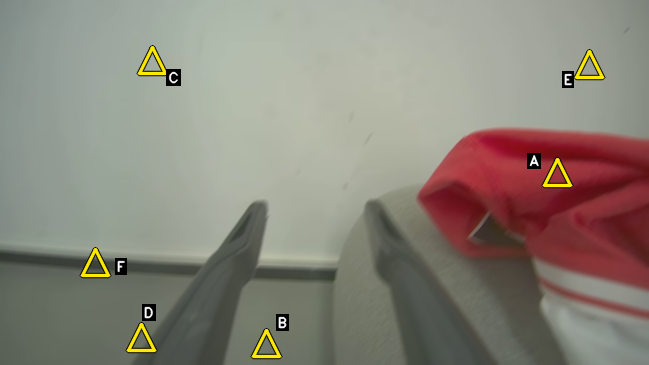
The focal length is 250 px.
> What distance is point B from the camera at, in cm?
43.6 centimetres
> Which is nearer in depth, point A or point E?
point A
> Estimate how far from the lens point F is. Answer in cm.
53.1 centimetres
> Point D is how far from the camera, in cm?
42.3 centimetres
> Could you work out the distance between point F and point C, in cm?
47.5 centimetres
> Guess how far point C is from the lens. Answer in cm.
34.5 centimetres
